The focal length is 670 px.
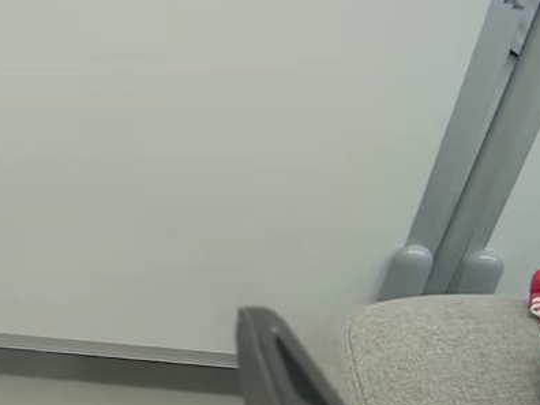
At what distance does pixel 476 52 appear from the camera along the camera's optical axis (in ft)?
2.13

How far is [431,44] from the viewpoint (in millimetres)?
637

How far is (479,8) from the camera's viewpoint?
632mm

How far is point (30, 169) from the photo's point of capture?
0.62 meters

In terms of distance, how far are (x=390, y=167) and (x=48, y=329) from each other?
0.39 meters

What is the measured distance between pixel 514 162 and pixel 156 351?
395 mm

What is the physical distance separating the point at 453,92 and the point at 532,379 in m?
0.35

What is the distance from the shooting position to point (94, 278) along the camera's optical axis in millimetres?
685

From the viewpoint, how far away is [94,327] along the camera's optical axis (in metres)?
0.71

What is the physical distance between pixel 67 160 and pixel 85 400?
298 mm

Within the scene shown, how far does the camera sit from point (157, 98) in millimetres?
612

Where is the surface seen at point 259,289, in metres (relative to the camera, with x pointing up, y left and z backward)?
(-0.092, 0.011, -0.720)

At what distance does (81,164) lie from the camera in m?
0.62

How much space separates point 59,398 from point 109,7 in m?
0.44

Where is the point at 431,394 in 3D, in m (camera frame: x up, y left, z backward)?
(-0.095, -0.077, -0.354)

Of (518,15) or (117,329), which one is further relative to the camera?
(117,329)

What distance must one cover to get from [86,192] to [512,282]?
439mm

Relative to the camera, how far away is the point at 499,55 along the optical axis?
657 mm

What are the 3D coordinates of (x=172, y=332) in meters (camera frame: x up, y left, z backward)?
(-0.142, 0.103, -0.728)
